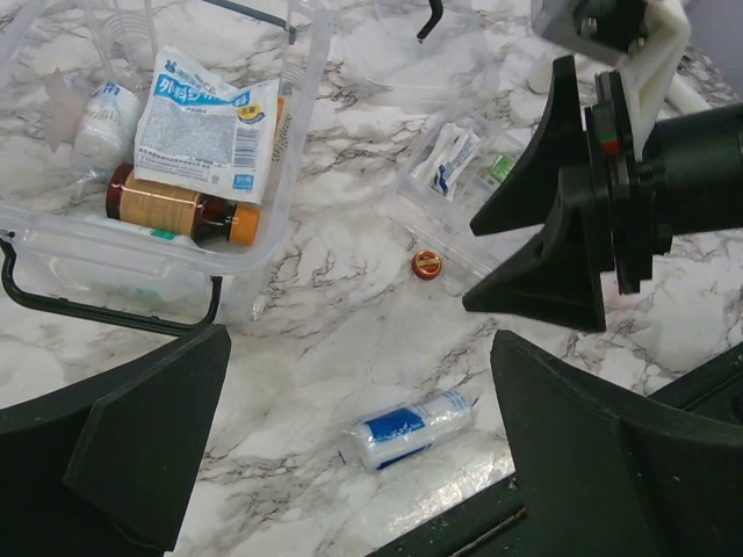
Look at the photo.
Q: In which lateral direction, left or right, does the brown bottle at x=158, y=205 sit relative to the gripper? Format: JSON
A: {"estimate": "left"}
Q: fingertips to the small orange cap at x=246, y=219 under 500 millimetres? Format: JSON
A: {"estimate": true}
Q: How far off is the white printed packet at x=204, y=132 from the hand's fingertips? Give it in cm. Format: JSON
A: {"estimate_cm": 25}
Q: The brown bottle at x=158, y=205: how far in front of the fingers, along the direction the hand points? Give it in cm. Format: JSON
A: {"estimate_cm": 16}
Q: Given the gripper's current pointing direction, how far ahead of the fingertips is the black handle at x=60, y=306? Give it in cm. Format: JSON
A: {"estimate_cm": 6}
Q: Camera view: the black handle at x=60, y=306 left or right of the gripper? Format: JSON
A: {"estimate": "left"}
